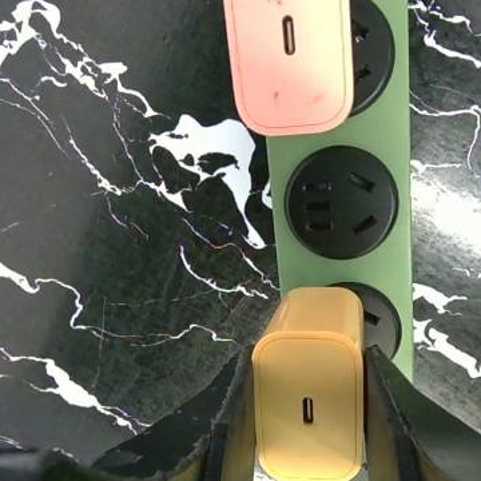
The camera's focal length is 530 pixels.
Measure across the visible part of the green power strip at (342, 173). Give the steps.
Real size ≈ 4.4 cm
Opposite edges: (272, 175), (409, 173)
Size in the image = √((409 - 272)² + (175 - 173)²) = 137 px
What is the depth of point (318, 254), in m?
0.174
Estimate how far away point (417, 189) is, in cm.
19.4
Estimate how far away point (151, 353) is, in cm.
22.3
